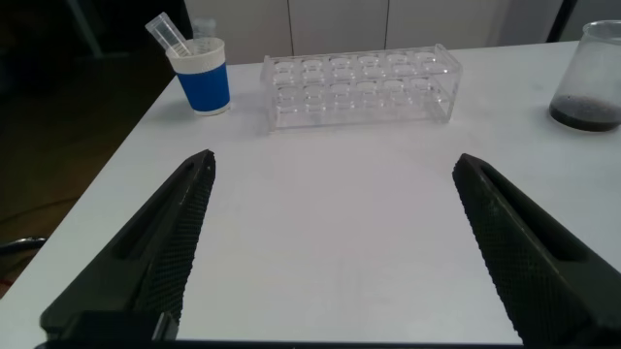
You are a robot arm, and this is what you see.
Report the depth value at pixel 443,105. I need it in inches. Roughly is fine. 16 in
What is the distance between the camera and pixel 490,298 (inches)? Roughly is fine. 9 in
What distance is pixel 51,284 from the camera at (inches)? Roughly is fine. 10 in
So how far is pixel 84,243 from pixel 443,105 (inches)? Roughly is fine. 17 in
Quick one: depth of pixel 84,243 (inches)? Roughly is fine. 11 in
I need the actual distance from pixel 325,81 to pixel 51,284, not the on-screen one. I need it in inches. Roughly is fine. 13 in
